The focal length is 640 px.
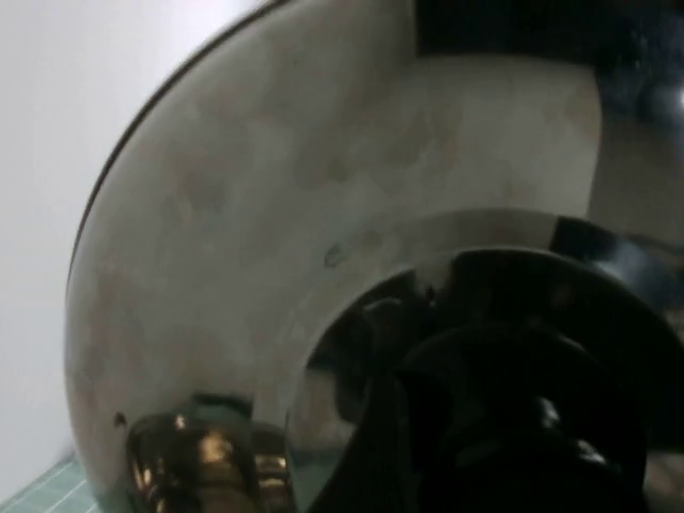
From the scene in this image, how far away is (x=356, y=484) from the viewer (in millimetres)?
78

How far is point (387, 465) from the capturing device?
0.269ft

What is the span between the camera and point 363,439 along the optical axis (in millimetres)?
89

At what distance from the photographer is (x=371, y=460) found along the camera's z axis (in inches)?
3.28

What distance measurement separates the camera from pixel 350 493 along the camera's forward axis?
0.076 meters

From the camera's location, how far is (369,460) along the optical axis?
3.29 inches
